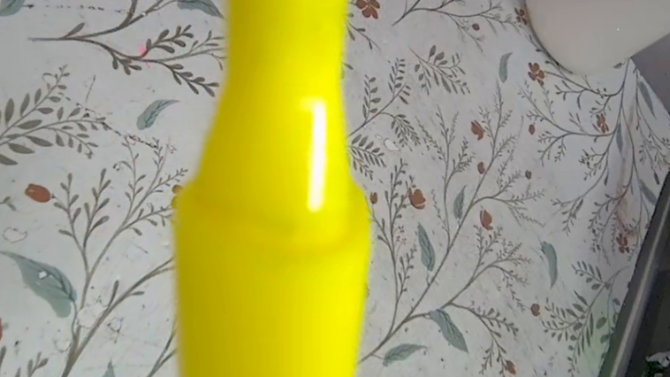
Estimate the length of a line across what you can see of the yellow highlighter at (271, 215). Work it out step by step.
Physical size ≈ 1.6 cm
Opposite edges: (176, 215), (367, 215)
Size in pixels = 367 − 176 = 191 px
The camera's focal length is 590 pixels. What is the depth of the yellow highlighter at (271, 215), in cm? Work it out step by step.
Distance from the camera = focal length × physical size / size in pixels = 590 × 1.6 / 191 = 4.9 cm
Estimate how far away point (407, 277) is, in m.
0.309
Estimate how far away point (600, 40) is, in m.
0.442
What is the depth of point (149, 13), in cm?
27.8
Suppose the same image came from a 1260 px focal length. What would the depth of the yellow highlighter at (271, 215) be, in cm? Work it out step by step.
Distance from the camera = focal length × physical size / size in pixels = 1260 × 1.6 / 191 = 10.6 cm
